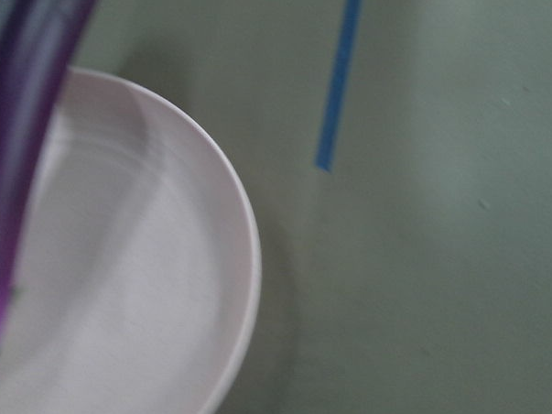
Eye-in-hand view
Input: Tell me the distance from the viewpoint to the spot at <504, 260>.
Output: 9.6 in
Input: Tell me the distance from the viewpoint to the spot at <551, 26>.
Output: 11.0 in
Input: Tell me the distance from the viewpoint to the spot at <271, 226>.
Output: 9.4 in
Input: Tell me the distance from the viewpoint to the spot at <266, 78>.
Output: 10.3 in
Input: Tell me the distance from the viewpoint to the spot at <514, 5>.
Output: 11.1 in
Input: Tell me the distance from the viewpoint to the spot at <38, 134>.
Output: 7.9 in
